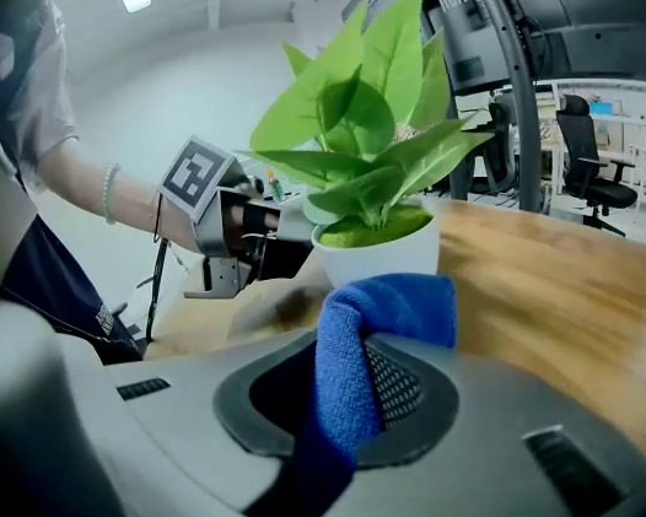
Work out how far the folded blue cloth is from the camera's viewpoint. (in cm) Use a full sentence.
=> The range from the camera to the folded blue cloth is 8.3 cm.
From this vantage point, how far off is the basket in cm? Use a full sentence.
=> I don't see any basket in this image.
